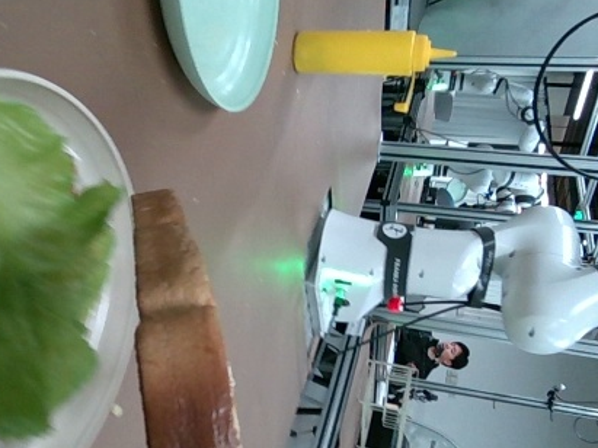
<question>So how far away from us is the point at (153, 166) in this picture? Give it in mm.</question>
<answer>The depth is 391 mm.</answer>
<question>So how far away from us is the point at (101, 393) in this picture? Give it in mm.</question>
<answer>The depth is 317 mm.</answer>
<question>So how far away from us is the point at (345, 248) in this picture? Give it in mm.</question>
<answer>The depth is 908 mm.</answer>
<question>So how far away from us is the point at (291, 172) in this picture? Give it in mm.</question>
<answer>The depth is 745 mm.</answer>
